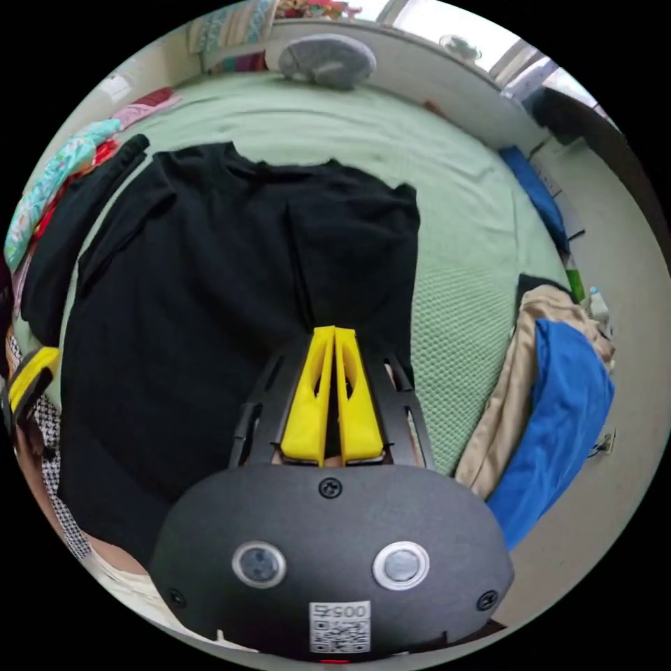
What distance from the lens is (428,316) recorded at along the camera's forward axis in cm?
17.7

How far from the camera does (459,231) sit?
0.217 metres

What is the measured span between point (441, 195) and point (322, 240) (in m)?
0.233

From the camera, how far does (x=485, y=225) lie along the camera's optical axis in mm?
241

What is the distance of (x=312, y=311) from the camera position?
0.151 metres

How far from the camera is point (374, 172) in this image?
0.712 feet

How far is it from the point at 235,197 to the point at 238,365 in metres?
0.185

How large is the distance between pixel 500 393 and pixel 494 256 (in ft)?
0.684

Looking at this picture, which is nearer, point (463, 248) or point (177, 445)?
point (177, 445)

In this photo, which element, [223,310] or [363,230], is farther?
[363,230]

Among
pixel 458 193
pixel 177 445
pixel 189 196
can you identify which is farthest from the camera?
pixel 458 193

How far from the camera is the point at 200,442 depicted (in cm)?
12.1

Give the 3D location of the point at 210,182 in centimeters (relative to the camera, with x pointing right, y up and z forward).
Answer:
(-15.9, 19.5, 16.4)

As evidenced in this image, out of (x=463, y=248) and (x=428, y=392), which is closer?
(x=428, y=392)

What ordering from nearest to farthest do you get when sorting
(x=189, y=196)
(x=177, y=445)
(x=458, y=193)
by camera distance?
1. (x=177, y=445)
2. (x=189, y=196)
3. (x=458, y=193)

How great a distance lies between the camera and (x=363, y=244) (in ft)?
0.545

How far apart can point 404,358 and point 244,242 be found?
177 millimetres

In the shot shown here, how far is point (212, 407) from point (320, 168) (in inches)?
11.31

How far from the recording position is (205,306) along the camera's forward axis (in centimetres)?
14.3

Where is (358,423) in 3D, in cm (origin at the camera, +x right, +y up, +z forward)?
(0.8, -3.1, 6.8)

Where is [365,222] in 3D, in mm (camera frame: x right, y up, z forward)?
(28, 114, 172)

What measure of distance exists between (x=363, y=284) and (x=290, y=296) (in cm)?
6.1

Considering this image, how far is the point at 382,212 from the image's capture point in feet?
0.575
